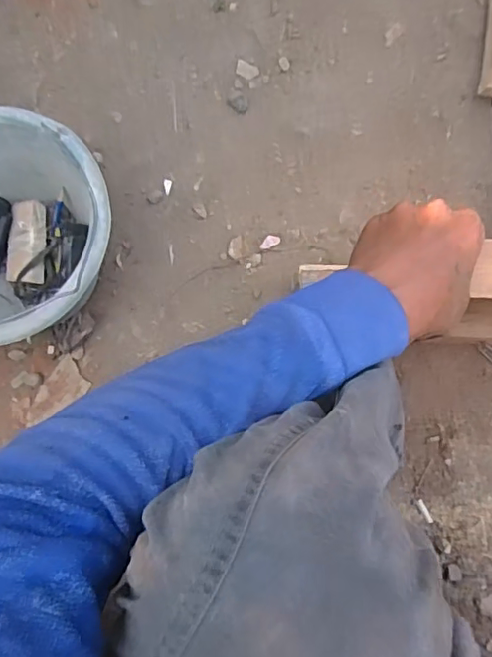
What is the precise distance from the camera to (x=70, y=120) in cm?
73.3

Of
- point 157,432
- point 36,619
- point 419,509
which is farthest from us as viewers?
point 419,509

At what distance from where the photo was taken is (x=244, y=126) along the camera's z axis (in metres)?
0.728

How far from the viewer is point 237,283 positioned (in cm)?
72.0

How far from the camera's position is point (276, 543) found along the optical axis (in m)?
0.187

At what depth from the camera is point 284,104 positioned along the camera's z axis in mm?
724

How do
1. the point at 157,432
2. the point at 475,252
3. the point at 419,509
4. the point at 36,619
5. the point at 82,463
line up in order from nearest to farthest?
the point at 36,619, the point at 82,463, the point at 157,432, the point at 475,252, the point at 419,509

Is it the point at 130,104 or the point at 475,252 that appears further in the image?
the point at 130,104

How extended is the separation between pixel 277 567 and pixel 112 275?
59.3 centimetres

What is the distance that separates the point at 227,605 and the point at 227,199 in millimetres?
607

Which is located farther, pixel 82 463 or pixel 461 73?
pixel 461 73

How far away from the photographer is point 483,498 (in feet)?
2.195

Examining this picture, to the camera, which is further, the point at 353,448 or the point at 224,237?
the point at 224,237

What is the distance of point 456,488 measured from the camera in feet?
2.214

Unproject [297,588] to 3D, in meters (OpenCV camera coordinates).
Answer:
(0.016, 0.084, 0.177)

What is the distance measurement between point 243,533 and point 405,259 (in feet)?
0.803

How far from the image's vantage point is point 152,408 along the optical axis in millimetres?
263

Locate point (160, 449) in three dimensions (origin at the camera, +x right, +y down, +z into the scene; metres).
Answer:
(-0.040, 0.056, 0.255)

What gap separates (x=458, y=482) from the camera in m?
0.676

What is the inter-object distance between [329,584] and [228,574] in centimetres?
3.3

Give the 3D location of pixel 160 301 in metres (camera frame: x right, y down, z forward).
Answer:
(-0.112, -0.034, 0.725)

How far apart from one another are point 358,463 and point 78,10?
2.451 feet

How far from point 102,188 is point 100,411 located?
0.387 m
